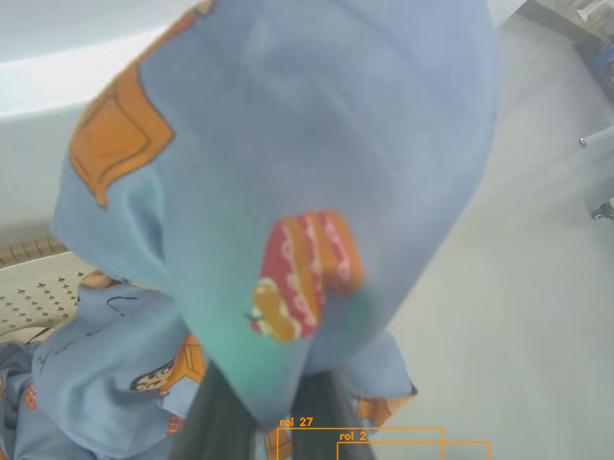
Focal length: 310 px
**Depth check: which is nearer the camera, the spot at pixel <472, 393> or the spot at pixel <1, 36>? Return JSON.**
{"estimate": "spot at pixel <1, 36>"}

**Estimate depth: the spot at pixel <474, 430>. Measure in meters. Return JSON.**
{"estimate_m": 0.43}

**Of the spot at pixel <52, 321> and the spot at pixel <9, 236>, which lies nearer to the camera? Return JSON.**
{"estimate": "spot at pixel <9, 236>"}

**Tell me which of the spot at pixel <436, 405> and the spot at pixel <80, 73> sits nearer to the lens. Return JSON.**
{"estimate": "spot at pixel <80, 73>"}

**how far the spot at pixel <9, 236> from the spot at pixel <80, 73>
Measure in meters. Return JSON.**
{"estimate_m": 0.13}

